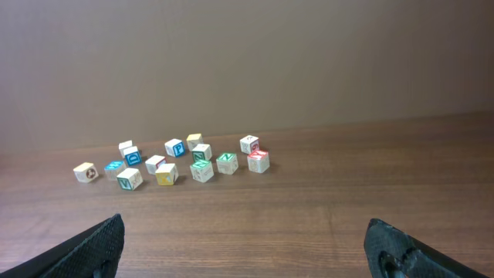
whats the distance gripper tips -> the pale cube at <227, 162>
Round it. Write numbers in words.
fifteen inches
